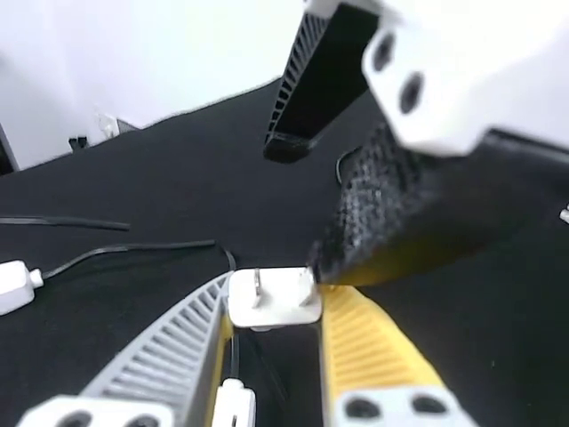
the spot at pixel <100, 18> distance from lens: 103.2 centimeters.
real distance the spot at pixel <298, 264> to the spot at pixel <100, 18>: 101.7 centimeters.
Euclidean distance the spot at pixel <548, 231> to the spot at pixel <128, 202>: 34.4 centimeters.
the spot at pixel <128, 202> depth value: 35.1 centimeters.
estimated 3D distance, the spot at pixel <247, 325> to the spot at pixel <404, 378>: 3.9 centimeters.
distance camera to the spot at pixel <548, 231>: 31.8 centimeters.
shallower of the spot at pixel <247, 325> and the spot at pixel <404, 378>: The spot at pixel <404, 378>.
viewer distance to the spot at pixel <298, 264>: 29.1 centimeters.
